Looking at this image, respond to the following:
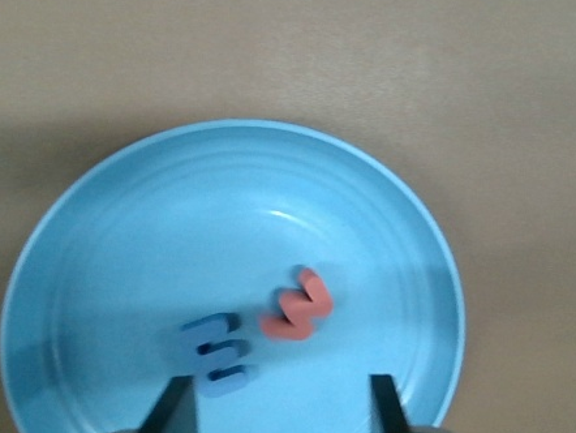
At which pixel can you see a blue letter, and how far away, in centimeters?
(215, 354), 23.3 centimeters

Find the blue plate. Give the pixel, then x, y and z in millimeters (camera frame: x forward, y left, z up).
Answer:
(67, 251), at (213, 91, -14)

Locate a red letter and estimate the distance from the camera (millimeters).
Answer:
(297, 308), 232 millimeters

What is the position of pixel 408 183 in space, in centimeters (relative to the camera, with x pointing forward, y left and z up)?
(23.8, -5.8, 1.6)

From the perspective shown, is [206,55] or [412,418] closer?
[206,55]

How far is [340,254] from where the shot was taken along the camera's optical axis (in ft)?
0.77

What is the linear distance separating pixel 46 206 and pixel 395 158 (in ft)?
0.52

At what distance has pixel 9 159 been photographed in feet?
0.72

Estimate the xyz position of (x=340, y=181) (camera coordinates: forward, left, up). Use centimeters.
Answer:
(22.3, -2.4, 1.5)

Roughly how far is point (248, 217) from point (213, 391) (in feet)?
0.27

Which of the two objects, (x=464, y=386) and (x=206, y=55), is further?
(x=464, y=386)

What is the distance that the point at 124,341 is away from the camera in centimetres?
23.1

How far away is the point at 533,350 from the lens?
261 millimetres

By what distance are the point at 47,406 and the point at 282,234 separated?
125mm

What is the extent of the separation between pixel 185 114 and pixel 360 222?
91mm

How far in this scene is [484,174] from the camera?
241 mm

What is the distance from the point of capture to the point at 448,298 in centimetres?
22.6

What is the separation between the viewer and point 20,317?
0.688ft

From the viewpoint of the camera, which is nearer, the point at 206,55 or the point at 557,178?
the point at 206,55

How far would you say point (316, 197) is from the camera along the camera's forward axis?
227 mm
